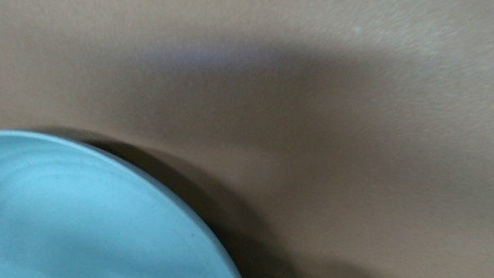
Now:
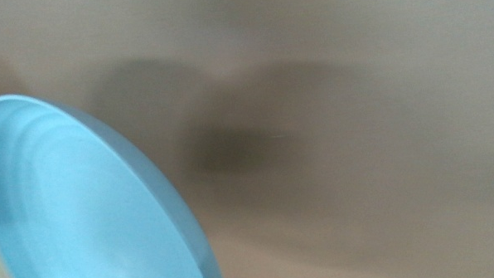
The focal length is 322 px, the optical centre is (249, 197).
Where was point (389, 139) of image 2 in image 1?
[7, 88]
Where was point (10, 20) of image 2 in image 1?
out of view
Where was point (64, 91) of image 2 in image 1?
out of view
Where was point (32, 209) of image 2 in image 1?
out of view
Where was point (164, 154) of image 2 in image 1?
out of view
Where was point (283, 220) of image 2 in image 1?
out of view
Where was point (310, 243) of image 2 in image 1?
out of view
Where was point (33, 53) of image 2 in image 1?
out of view
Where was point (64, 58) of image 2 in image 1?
out of view
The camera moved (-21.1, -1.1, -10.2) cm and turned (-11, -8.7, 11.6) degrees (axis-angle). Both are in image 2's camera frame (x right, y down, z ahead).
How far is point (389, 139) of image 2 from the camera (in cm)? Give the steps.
In image 1: (7, 88)
Lens distortion: small
Corrected for the turn = (7, 88) rotated by (11, 8.7, -11.6) degrees = (41, 76)
Parallax in x = 41 - 389 = -348 px
Pixels from centre = 41 - 249 = -208 px
Depth = (focal length × move right - pixels from centre × move ahead) / parallax = (322 × (-21.1) - (-208) × (-10.2)) / (-348) = (-6794.2 - 2121.6) / (-348) = -8915.8 / (-348) = 25.6 cm
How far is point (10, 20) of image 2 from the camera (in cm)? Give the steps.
In image 1: out of view, so can't triangulate
Depth by eye ≈ 28.2 cm
